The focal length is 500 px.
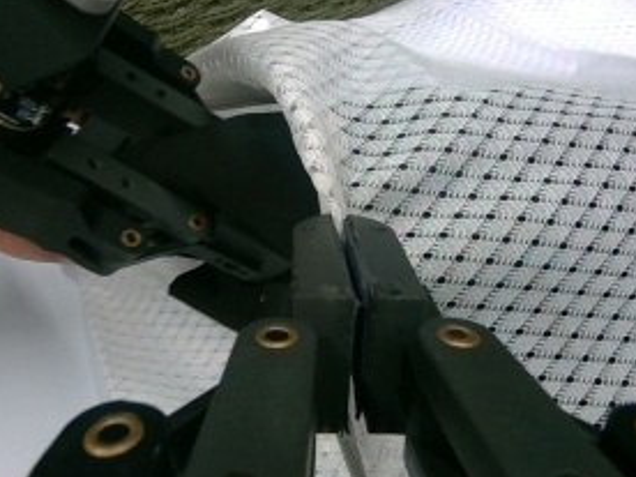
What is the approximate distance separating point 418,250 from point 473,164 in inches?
1.25

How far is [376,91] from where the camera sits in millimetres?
163

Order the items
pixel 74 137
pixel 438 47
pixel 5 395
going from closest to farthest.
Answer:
1. pixel 74 137
2. pixel 5 395
3. pixel 438 47

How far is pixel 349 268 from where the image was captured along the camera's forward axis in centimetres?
9.5

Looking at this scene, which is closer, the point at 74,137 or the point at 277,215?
the point at 74,137

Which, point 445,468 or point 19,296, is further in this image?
point 19,296

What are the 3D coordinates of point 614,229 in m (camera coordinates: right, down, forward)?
(0.093, -0.003, 0.161)

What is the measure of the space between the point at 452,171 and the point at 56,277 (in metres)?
0.191

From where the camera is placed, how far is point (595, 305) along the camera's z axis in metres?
0.164

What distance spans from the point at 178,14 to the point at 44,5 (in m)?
0.176

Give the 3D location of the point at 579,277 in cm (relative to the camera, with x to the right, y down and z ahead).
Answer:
(8.1, 1.2, 15.9)

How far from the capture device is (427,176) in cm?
15.1

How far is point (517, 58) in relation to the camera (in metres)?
0.304

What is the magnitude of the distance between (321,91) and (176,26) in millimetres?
146

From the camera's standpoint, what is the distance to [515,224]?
0.501 feet

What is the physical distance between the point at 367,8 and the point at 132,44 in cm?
21.9

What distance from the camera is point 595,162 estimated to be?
16.1 cm

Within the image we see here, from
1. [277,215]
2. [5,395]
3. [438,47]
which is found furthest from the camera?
[438,47]

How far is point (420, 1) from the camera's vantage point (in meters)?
0.338

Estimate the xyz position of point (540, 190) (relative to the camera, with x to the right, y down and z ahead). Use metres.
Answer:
(0.069, -0.015, 0.158)

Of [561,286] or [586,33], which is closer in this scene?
[561,286]

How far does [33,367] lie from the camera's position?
0.706 ft
